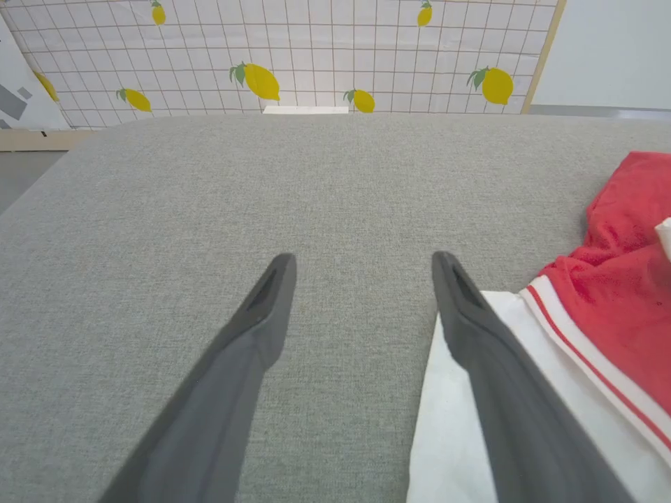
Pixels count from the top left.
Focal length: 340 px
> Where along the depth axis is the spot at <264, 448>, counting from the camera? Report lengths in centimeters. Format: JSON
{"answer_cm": 16.4}
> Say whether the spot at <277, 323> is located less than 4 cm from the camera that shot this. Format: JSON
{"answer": false}
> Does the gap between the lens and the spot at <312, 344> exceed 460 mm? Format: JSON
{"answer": false}
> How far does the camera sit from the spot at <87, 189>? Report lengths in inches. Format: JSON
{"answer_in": 12.3}
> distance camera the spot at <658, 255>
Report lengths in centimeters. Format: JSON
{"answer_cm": 18.8}
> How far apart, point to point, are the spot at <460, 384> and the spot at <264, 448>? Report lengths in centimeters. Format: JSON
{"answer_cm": 10.1}
